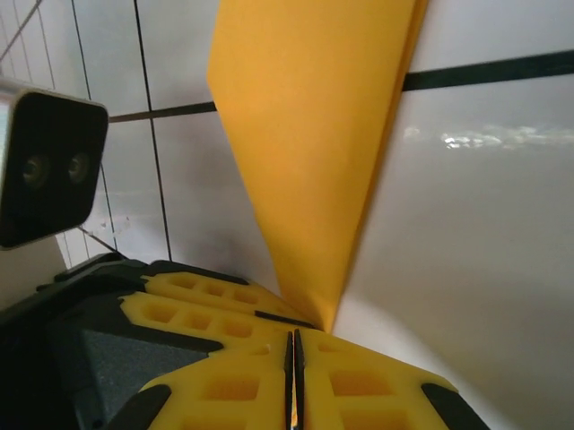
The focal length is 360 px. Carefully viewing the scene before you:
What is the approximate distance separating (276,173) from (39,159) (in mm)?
69

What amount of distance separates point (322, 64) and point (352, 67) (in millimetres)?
10

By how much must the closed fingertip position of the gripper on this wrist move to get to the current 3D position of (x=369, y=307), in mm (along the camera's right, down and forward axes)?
(22, -8, 10)

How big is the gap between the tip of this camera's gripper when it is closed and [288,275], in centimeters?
3.5

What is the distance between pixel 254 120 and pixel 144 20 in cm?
9.3

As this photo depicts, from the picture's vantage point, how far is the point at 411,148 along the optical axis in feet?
0.275

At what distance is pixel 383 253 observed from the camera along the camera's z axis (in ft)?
0.314

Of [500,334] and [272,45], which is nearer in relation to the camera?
[500,334]

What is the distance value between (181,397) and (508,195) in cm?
7.3

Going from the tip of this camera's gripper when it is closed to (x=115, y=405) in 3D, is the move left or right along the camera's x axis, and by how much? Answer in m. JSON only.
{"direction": "left", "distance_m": 0.049}

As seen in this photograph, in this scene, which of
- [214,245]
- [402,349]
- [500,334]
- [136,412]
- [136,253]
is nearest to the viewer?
[136,412]

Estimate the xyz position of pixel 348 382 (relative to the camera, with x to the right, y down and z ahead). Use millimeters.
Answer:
(12, 33, 71)

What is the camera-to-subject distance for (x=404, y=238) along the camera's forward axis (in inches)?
3.55

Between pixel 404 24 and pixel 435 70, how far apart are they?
13 mm

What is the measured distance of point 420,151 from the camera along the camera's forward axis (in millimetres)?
82

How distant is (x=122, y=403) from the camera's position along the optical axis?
0.310 feet

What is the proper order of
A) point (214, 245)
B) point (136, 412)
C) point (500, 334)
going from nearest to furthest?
point (136, 412) < point (500, 334) < point (214, 245)

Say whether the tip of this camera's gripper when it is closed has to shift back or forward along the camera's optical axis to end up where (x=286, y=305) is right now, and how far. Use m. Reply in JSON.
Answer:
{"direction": "forward", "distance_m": 0.035}

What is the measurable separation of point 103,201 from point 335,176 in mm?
235

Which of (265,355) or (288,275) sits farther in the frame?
(288,275)

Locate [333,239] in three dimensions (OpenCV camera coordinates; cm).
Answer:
(1.4, 0.6, 10.6)

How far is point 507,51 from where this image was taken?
6.6 centimetres

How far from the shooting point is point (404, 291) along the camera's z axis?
3.68 inches

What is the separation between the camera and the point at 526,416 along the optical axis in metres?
0.077

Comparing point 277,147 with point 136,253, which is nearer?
point 277,147

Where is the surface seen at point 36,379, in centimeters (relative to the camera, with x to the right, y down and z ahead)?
(-6.9, 4.4, 9.6)

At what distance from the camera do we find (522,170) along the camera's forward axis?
0.223 feet
